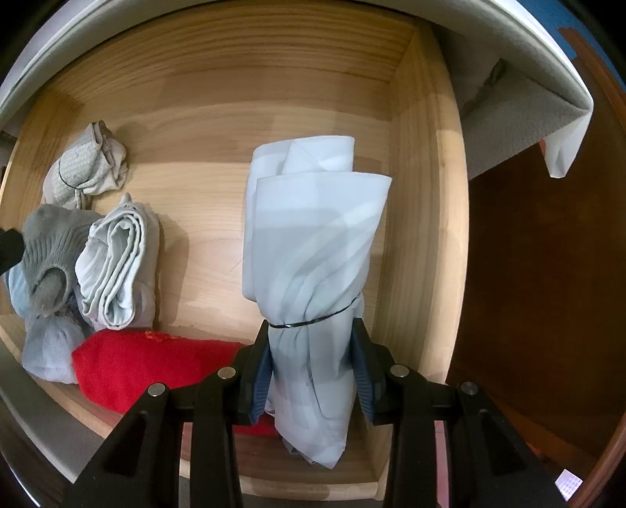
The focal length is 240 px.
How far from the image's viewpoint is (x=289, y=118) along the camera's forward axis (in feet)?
0.43

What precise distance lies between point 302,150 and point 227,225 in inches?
2.66

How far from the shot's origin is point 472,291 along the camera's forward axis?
1.026 feet

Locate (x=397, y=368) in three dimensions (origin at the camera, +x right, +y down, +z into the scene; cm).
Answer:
(3.2, 3.7, 7.8)

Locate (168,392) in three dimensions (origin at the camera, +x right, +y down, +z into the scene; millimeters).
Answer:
(-47, 42, 61)

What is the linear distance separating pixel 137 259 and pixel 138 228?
0.02 meters

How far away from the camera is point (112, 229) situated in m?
0.12

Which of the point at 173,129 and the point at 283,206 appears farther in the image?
the point at 173,129

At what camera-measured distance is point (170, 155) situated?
12.8 centimetres

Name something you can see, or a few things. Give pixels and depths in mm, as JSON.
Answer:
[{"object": "red folded cloth", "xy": [149, 364], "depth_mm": 120}]

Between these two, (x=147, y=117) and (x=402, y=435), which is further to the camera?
(x=147, y=117)

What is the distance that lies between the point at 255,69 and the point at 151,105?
0.09m

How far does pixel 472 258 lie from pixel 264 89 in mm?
369

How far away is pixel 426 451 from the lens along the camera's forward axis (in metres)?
0.04

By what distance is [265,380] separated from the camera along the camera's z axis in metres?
0.09

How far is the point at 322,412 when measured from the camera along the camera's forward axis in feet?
0.33

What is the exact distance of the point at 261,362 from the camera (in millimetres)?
85

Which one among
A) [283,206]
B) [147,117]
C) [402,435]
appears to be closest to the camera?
[402,435]
